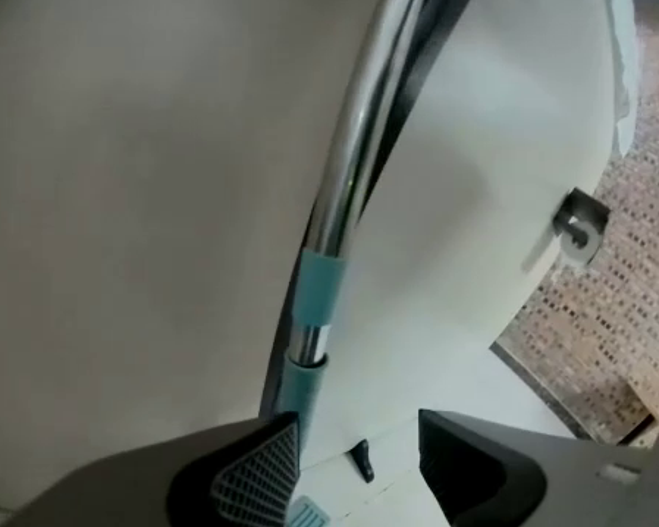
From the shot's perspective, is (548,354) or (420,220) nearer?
(420,220)

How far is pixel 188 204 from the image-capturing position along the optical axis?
0.339 feet

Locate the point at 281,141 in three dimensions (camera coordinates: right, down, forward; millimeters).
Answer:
(-25, -61, 108)

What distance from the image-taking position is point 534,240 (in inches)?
14.50

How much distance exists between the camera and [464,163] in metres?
0.168

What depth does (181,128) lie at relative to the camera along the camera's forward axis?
0.283 feet

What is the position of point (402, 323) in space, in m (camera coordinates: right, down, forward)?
(0.093, 0.076, 0.264)

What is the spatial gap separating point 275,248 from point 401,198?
0.098 m

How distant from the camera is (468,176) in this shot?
0.179 meters

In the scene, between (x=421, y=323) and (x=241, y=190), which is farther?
(x=421, y=323)

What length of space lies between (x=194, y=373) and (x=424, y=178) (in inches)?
9.23

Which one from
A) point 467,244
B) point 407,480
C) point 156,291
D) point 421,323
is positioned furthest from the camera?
point 407,480

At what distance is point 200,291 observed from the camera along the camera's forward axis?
0.418 ft

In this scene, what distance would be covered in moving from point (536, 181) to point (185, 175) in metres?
0.410

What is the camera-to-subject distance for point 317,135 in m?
0.114

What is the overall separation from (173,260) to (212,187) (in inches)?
1.74

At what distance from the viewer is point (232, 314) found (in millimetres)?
146
